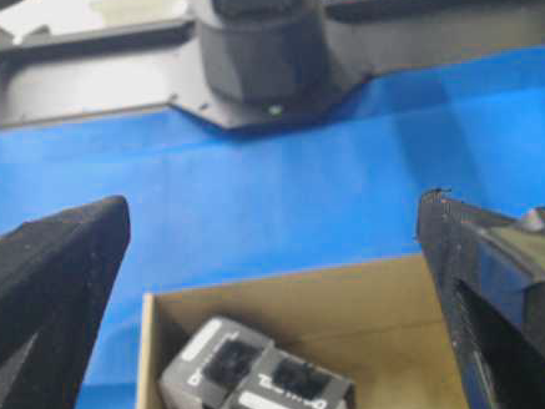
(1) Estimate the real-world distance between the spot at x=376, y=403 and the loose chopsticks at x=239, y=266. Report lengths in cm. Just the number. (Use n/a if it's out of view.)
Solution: n/a
